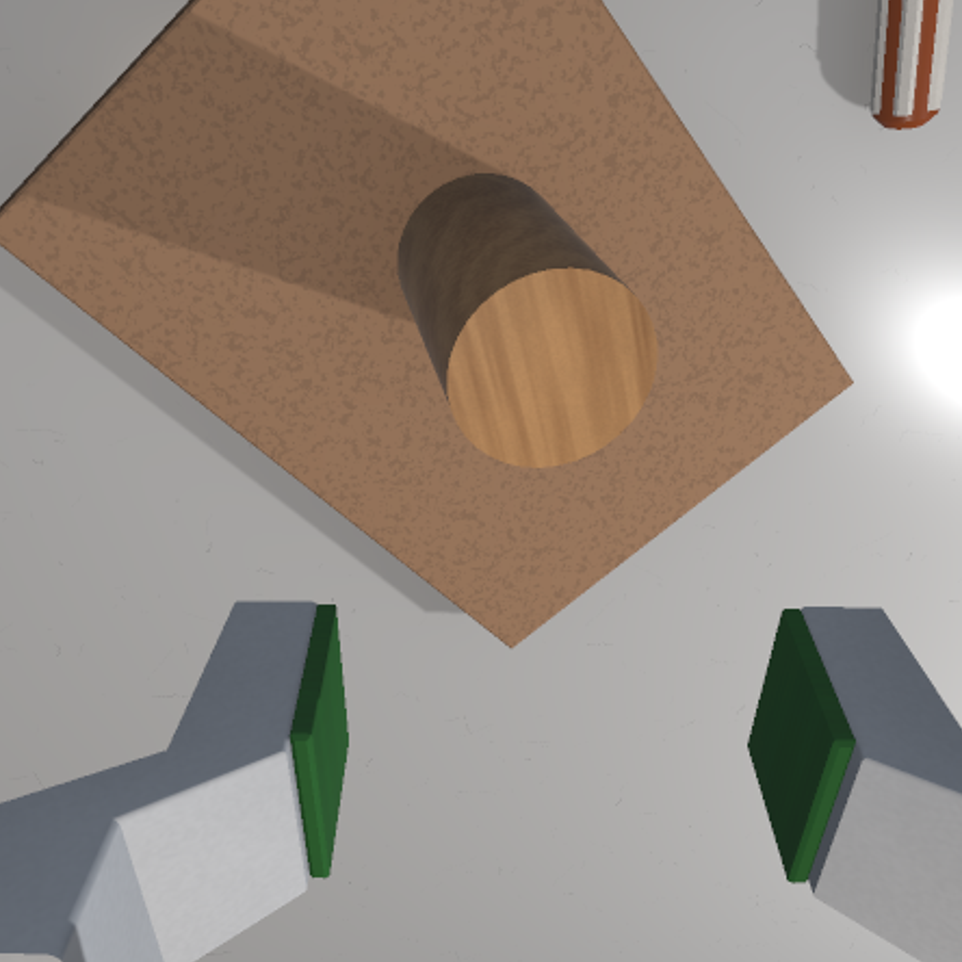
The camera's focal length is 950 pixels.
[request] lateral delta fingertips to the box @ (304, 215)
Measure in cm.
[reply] left: 5.5 centimetres
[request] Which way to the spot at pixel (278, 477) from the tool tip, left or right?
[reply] left
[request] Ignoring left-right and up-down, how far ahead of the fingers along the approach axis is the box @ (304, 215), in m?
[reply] 0.167 metres
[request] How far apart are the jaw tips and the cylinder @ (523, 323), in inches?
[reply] 4.1 inches
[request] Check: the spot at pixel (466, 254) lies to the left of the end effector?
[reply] yes
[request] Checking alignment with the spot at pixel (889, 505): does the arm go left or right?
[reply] right
